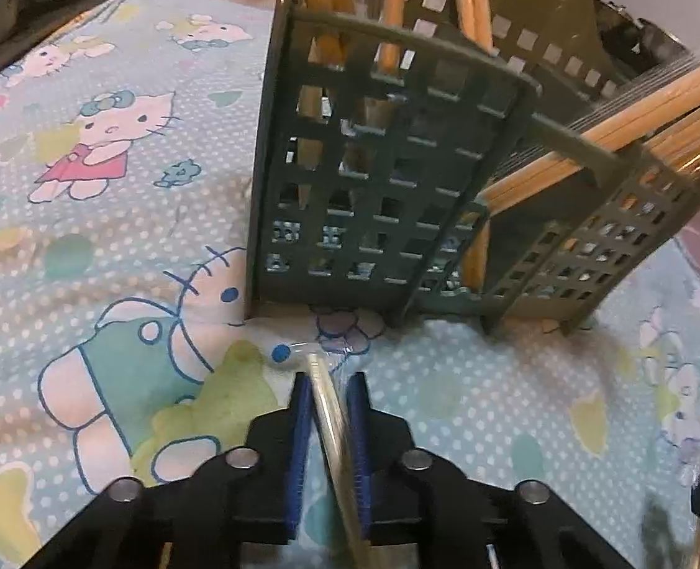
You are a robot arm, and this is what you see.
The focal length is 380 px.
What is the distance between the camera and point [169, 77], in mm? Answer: approximately 232 millimetres
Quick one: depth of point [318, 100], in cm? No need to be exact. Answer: approximately 8 centimetres
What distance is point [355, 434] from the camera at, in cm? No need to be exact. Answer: approximately 9 centimetres
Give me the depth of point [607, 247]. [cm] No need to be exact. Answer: approximately 14 centimetres
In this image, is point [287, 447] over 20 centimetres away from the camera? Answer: nope
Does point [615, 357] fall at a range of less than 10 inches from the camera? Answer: yep
